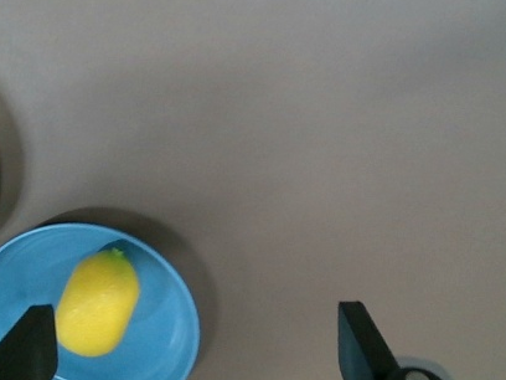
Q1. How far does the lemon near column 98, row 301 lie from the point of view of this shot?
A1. Estimated at 36.9 cm.

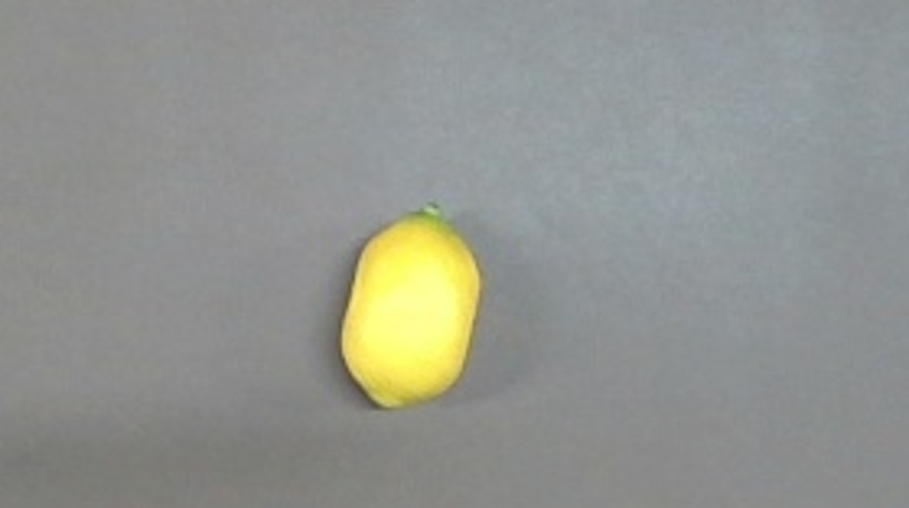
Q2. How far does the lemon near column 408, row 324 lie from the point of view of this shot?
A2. Estimated at 55.6 cm.

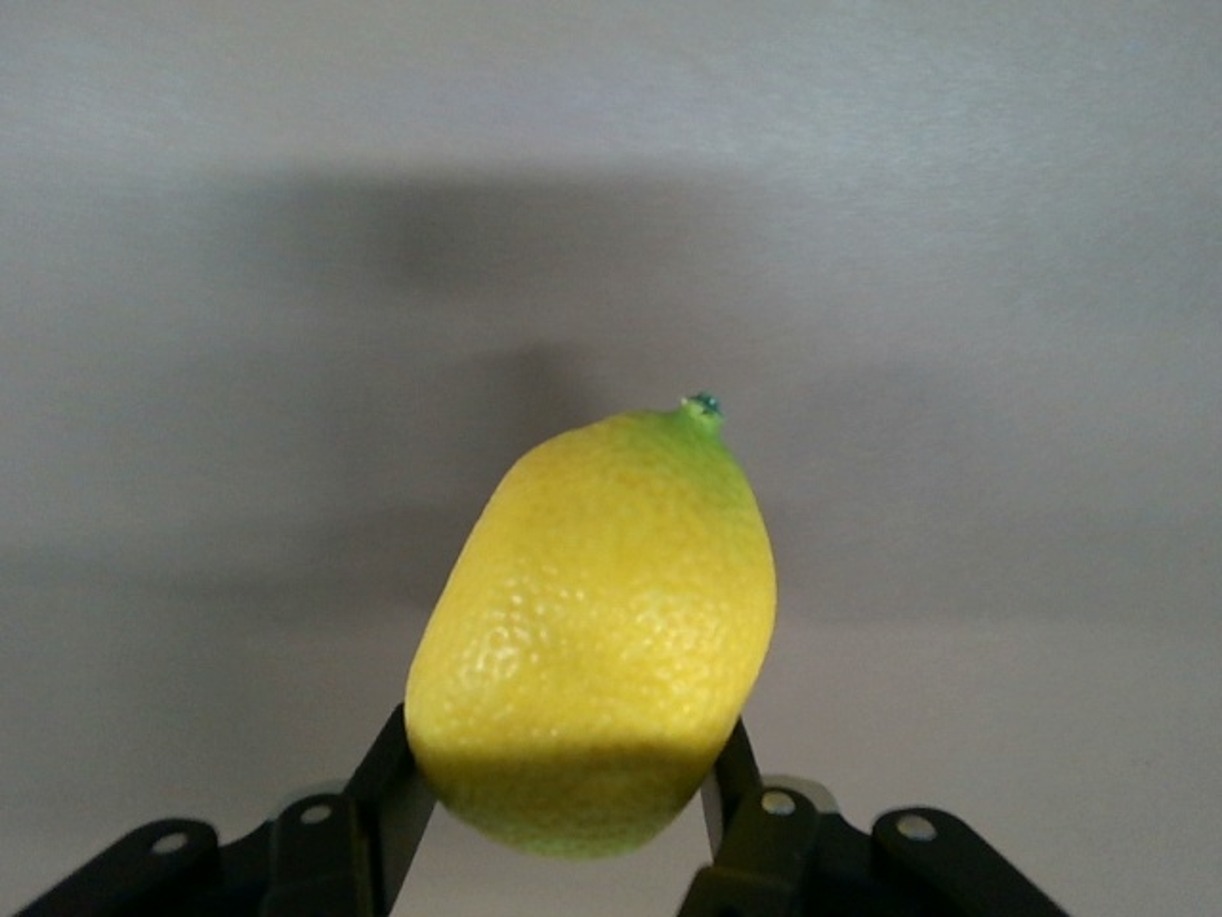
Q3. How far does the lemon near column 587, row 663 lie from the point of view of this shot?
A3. Estimated at 11.3 cm.

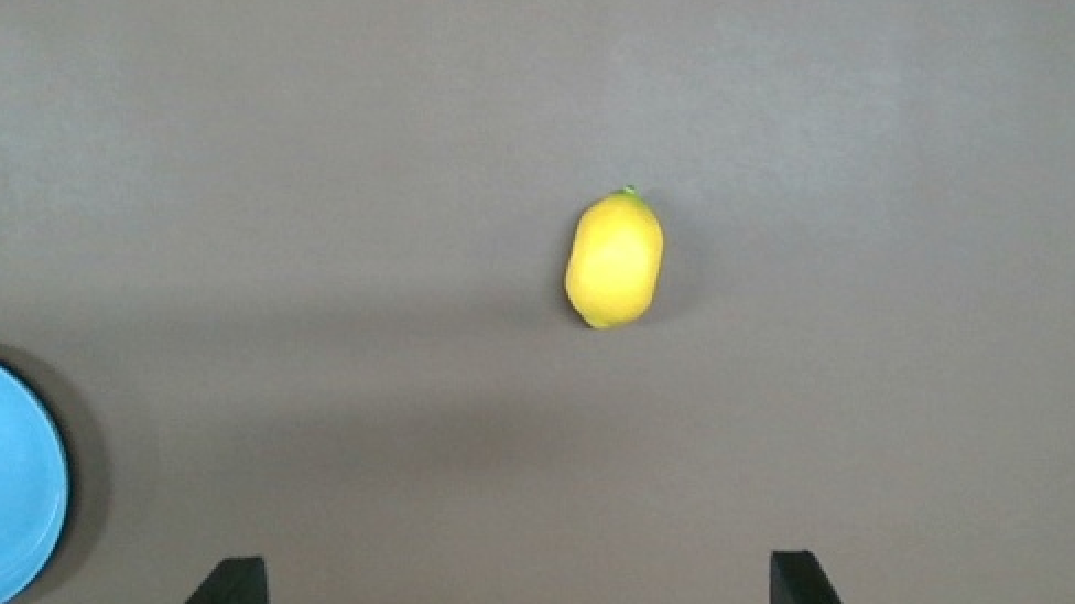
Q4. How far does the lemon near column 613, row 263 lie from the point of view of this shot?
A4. Estimated at 53.3 cm.

